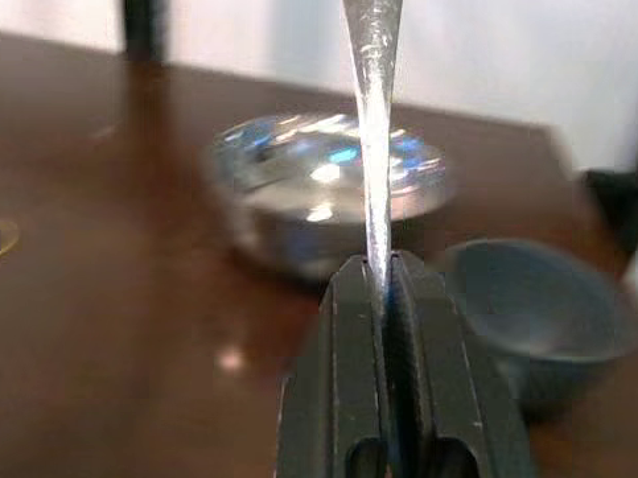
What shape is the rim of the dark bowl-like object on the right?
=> Its rim is round.
Give me the difference in range between the silver utensil @ column 373, row 52 and the point at column 466, row 423, the first being farther. Measure in centimetres. No need to be exact. Reply in plain English.
=> 4 cm behind.
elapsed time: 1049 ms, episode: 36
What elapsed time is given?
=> The elapsed time given is 1049 ms.
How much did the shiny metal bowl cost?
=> Can't tell from the photo.
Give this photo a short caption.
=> Gripper at work above a brown tabletop
